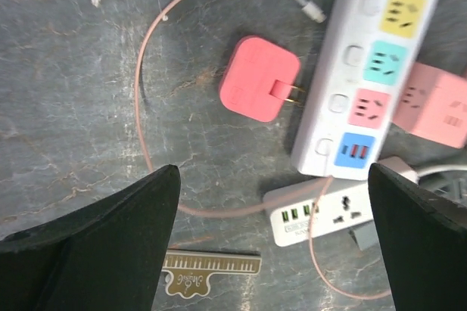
**Question:** Seen from the camera, does reaching the red plug adapter located at (263, 66) from its right put the hand between the pink plug adapter located at (442, 102) and the red plug adapter located at (263, 66)?
(A) yes (B) no
**Answer:** A

**Question:** To swap the places of the red plug adapter located at (263, 66) and the pink plug adapter located at (442, 102), which way in the image must the red plug adapter located at (263, 66) move, left or right?
(A) left (B) right
**Answer:** B

